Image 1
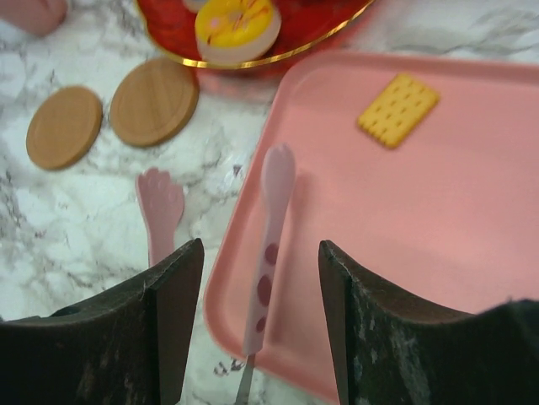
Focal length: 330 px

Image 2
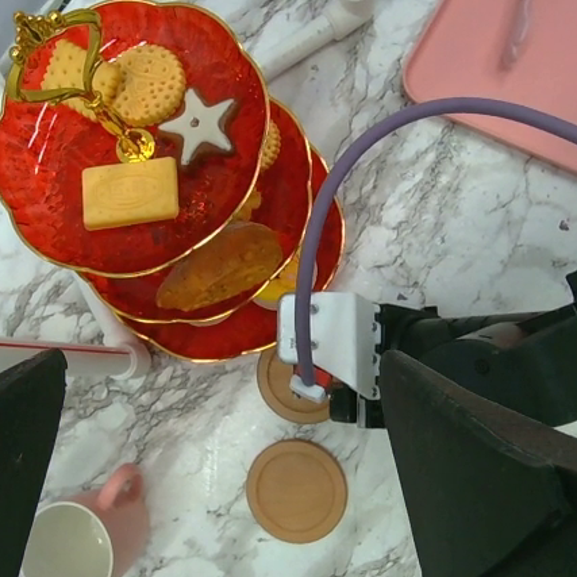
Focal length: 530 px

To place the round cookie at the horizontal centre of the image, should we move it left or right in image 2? right
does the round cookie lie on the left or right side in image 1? left
